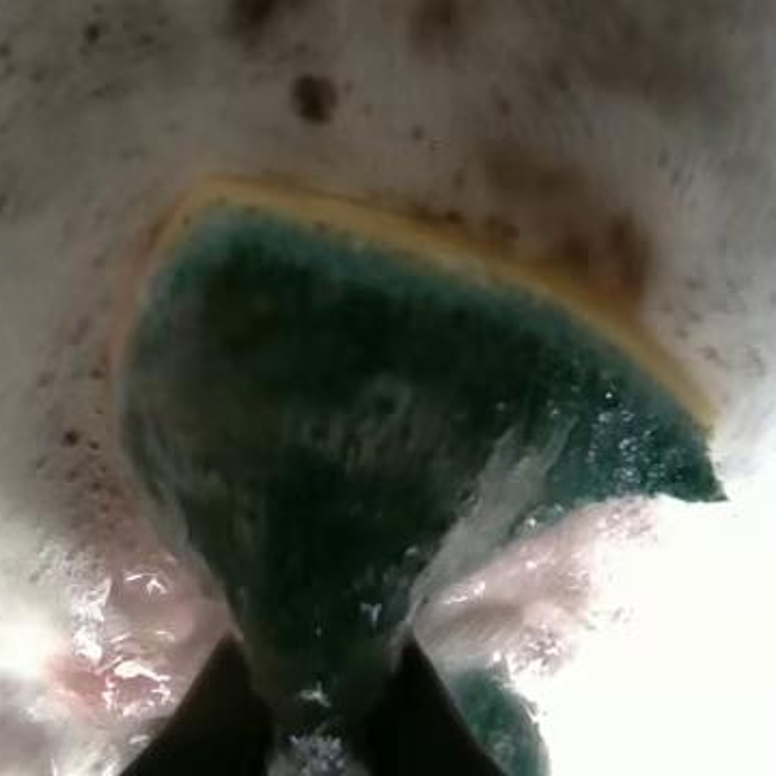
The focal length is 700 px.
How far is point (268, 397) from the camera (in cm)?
7.1
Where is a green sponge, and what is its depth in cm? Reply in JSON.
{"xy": [348, 348], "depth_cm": 6.9}
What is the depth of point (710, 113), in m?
0.07
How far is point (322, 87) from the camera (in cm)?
6.7
